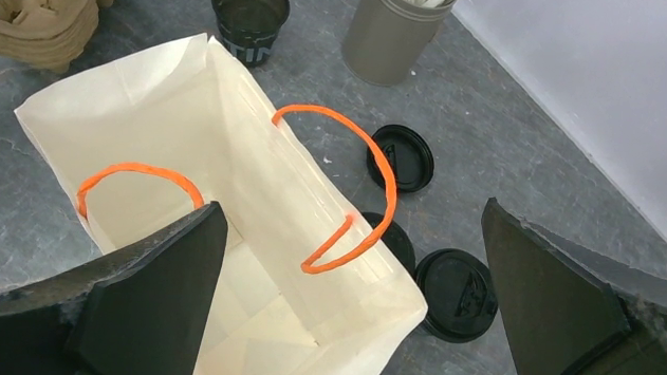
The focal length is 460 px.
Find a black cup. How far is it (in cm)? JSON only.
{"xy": [249, 1], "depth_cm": 56.3}
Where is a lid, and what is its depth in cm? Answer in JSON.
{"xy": [451, 273], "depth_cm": 44.5}
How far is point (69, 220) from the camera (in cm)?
45.9
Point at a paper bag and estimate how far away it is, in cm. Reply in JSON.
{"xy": [168, 109], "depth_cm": 30.0}
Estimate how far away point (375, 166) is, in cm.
56.7
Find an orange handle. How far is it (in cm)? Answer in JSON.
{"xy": [88, 185], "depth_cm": 20.7}
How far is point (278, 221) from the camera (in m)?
0.373
